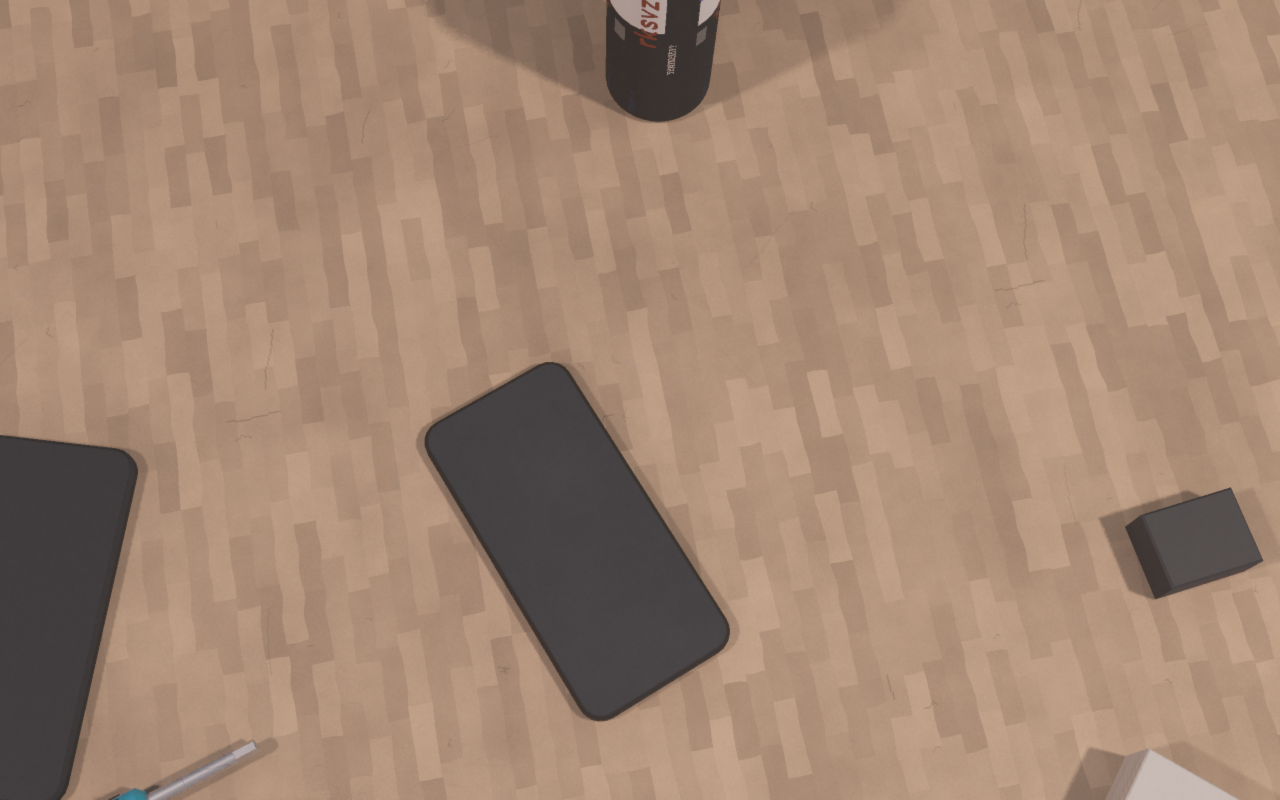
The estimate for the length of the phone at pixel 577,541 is 16 cm.
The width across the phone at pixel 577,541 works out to 8 cm.
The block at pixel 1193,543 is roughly 5 cm across.
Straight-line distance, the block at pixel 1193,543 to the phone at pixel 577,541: 28 cm.
